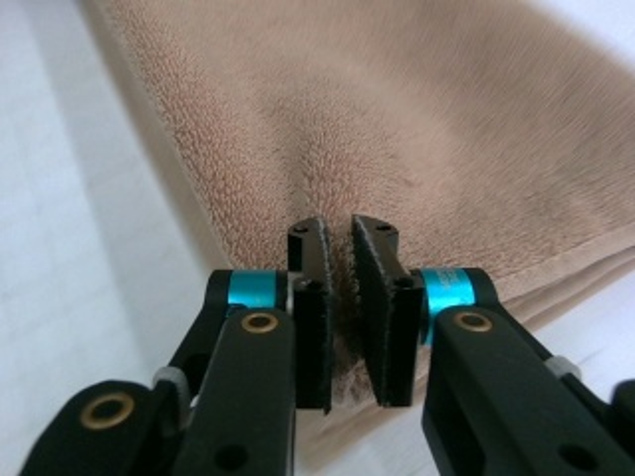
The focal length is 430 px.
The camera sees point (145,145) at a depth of 21.2 cm.
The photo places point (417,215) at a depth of 16.5 cm.
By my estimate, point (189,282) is 17.6 cm from the camera.
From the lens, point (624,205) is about 16.7 cm away.
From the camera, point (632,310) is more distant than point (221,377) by 10.8 cm.
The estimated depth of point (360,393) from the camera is 10.1 cm.
